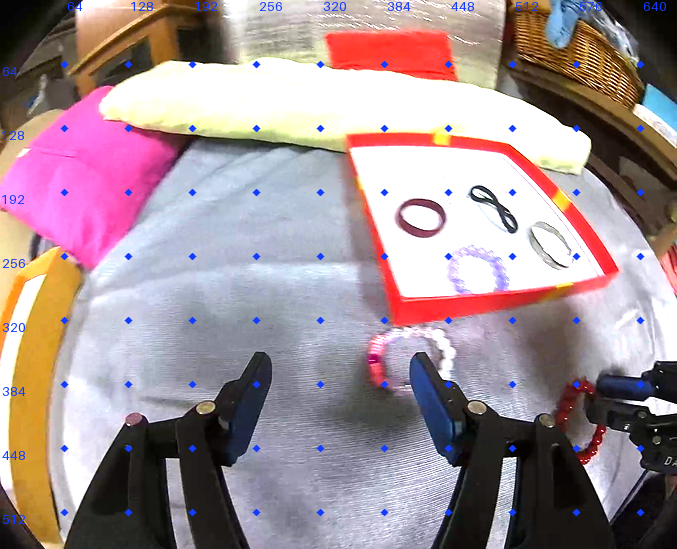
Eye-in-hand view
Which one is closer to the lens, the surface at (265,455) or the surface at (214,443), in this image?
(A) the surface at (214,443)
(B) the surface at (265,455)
(A)
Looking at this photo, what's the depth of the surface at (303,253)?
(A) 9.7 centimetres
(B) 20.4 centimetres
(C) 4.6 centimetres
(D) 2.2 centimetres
(B)
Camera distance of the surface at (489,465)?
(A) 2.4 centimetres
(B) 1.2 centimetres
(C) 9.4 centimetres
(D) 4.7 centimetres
(D)
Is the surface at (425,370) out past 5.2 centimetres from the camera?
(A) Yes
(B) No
(A)
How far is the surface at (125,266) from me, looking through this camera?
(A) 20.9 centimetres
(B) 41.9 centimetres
(A)
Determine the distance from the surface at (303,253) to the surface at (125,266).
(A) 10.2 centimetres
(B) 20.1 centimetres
(B)
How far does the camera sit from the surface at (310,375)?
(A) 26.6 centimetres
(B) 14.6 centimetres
(B)
